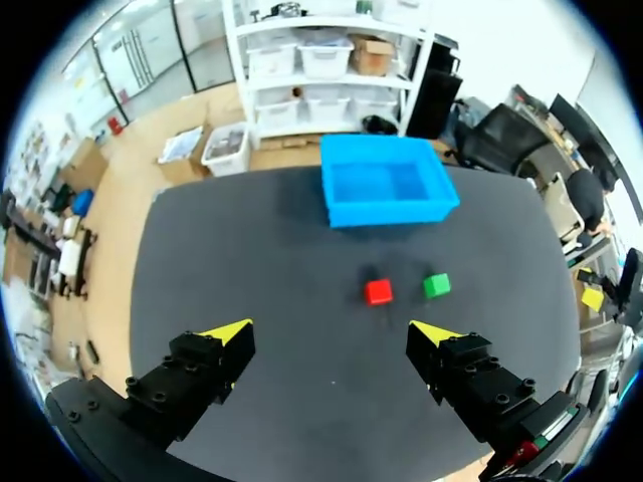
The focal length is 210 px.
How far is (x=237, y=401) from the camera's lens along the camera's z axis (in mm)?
230

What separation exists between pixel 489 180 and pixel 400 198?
12.87 inches

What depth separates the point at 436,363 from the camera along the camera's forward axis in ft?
0.233

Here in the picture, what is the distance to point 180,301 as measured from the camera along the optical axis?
282 millimetres

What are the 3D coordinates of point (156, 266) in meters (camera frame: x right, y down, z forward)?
(-0.331, 0.040, 0.301)

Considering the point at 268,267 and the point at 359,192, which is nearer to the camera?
the point at 268,267

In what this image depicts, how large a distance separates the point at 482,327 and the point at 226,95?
117.92 inches

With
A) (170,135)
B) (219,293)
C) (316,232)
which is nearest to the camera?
(219,293)

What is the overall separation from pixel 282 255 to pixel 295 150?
4.451ft

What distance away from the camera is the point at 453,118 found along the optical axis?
3.908ft

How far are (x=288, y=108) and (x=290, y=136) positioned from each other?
0.271 meters

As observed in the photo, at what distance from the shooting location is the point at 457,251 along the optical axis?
35.2cm

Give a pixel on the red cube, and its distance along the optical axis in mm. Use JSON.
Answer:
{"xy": [379, 292], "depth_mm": 288}

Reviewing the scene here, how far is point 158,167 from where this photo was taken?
3.519 feet

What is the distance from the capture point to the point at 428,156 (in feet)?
1.224

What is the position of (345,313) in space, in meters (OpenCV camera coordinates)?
(0.021, 0.100, 0.301)

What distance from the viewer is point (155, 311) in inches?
10.53

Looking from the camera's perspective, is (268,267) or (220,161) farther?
(220,161)
